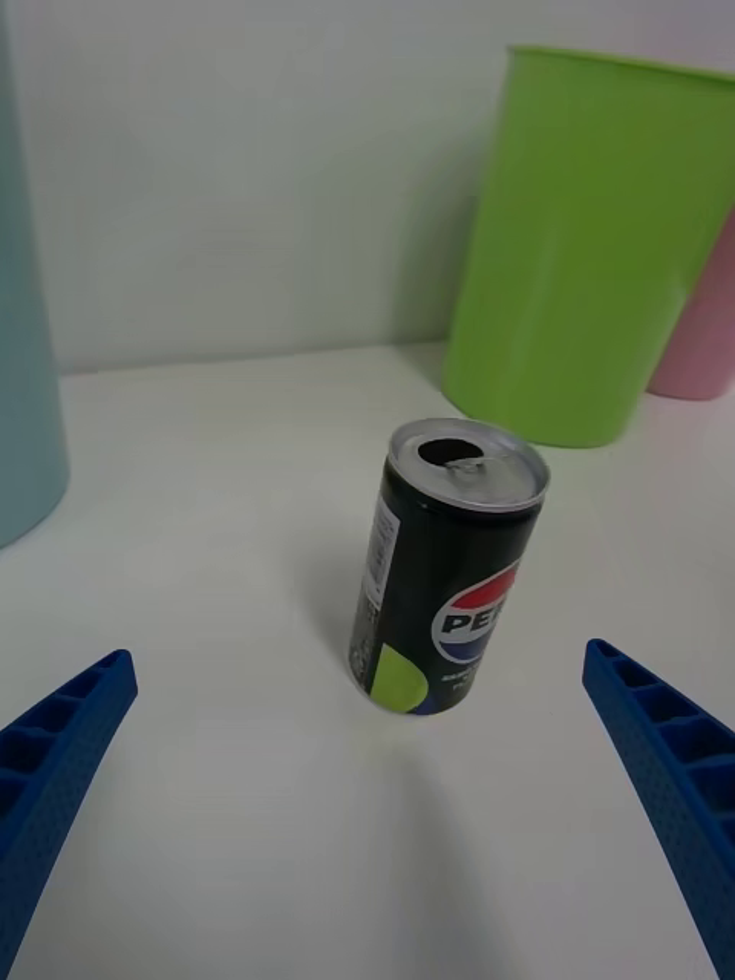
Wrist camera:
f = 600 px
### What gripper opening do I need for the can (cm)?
4.9 cm

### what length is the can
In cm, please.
11.3 cm

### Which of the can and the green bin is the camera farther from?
the green bin

